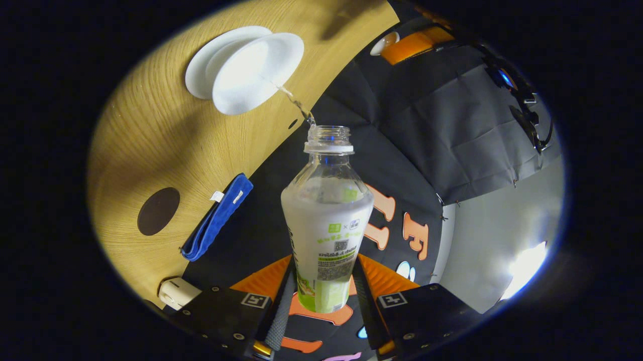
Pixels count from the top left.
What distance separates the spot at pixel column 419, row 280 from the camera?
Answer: Approximately 71.7 cm.
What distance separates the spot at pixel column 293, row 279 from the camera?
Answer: Approximately 10.7 cm.
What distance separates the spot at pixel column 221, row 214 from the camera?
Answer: Approximately 36.4 cm.
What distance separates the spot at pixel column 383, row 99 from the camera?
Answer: Approximately 71.2 cm.
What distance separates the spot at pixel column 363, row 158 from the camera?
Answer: Approximately 81.6 cm.
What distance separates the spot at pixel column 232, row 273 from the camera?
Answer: Approximately 38.9 cm.
